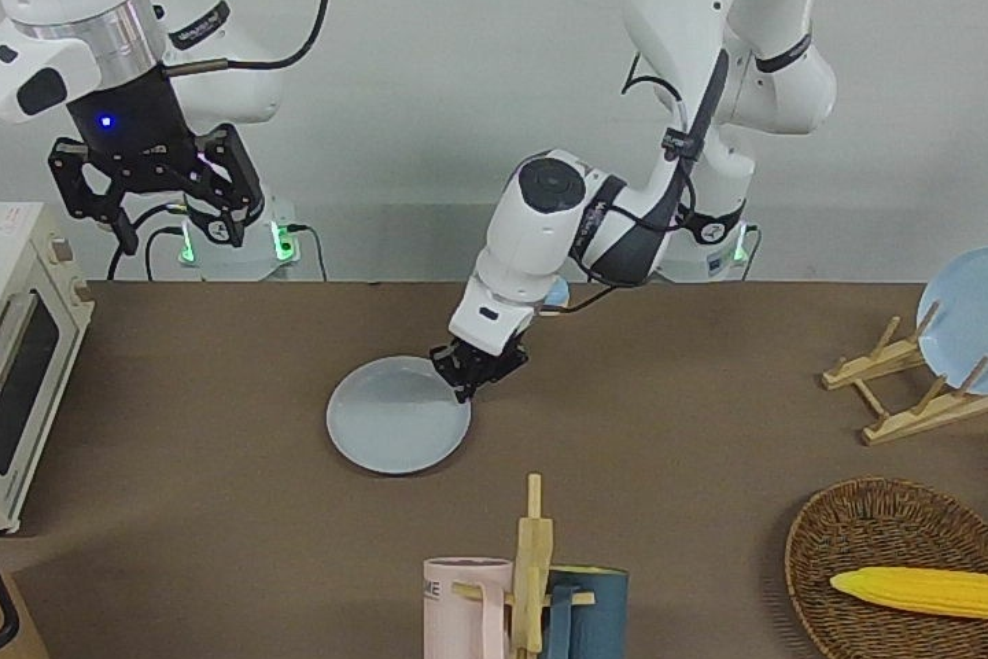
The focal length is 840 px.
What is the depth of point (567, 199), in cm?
82.6
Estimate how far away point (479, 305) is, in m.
0.91
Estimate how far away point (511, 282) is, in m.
0.89
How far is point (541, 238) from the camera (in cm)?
83.9
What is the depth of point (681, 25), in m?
0.83
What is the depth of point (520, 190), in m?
0.83
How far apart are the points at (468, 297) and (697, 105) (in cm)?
30.6
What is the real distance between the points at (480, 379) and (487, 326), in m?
0.17
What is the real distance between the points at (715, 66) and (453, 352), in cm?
41.8
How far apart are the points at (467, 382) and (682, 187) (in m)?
0.35
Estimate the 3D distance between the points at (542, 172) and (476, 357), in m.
0.26
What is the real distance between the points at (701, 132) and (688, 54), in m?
0.08
